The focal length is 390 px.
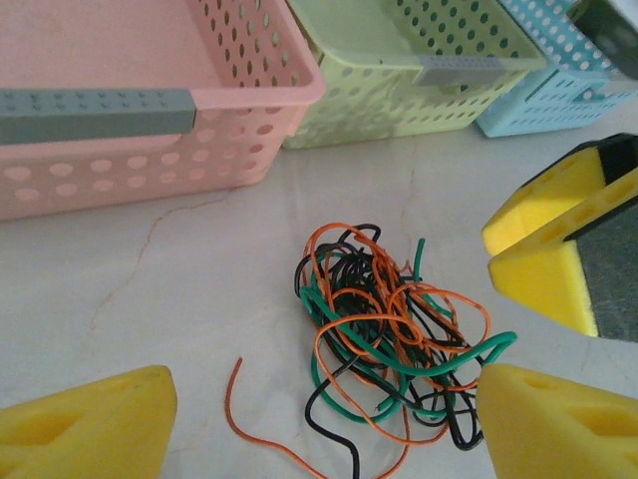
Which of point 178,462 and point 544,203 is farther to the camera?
point 544,203

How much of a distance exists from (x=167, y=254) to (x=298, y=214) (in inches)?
3.16

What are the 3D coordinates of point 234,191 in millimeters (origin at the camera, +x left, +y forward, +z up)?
(50, 232, 28)

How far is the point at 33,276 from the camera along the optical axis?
171 millimetres

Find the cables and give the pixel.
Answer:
(388, 334)

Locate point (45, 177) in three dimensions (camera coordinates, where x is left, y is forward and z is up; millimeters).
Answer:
(111, 157, 25)

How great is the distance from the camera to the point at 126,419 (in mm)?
74

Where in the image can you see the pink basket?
[261,90]

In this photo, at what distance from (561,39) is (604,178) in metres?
0.388

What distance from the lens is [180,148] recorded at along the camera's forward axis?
17.3 centimetres

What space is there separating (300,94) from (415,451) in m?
0.181

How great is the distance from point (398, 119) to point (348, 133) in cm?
4.0

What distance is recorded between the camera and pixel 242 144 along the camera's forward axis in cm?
19.1

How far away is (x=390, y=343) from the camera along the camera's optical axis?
19.6 centimetres

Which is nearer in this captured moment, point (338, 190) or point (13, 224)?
point (13, 224)

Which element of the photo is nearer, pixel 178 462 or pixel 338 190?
pixel 178 462

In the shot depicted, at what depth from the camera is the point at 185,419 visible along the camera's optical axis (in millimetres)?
167

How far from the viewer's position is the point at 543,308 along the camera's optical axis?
13.8cm

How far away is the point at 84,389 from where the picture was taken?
0.257 feet
